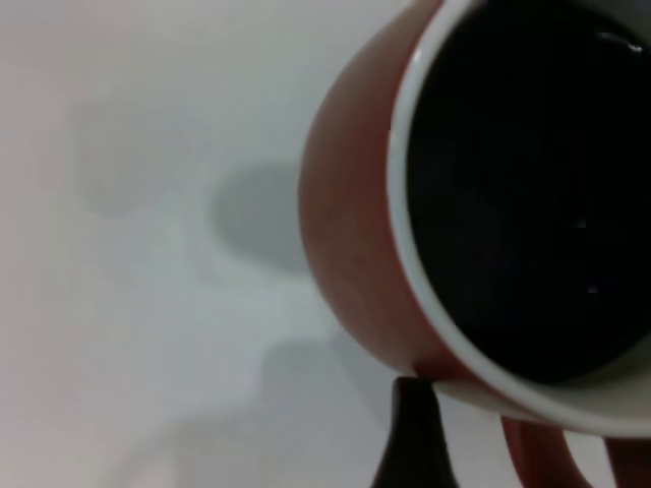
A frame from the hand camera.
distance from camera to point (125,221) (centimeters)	19.7
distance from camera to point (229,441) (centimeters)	20.3
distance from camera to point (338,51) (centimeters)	20.6
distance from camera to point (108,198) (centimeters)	19.6
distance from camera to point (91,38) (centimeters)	19.4
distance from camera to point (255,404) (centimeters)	20.4
